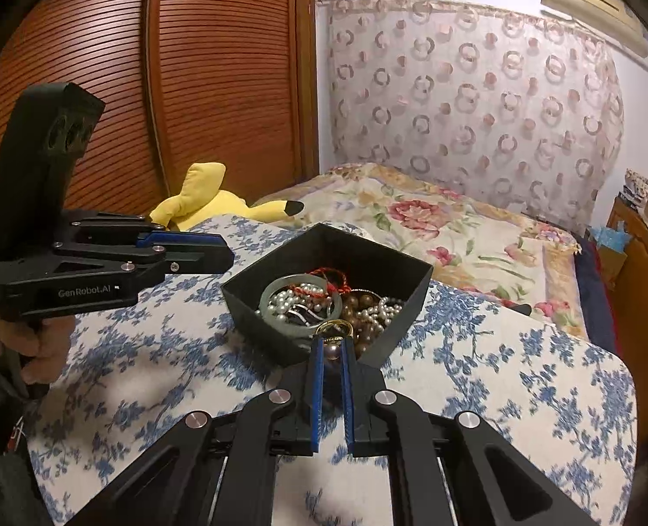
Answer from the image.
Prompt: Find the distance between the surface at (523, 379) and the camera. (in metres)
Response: Along the camera's viewing axis, the surface at (523, 379) is 0.170 m out.

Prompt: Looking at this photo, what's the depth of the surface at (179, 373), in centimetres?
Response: The camera is separated from the surface at (179, 373) by 20.1 cm.

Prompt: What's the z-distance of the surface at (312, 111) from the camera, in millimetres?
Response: The surface at (312, 111) lies at roughly 1958 mm from the camera.

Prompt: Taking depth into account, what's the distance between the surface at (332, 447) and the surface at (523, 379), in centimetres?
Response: The surface at (332, 447) and the surface at (523, 379) are 17.3 cm apart.

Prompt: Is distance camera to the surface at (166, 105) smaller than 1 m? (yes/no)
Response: Yes

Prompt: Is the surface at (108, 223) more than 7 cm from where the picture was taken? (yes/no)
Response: Yes

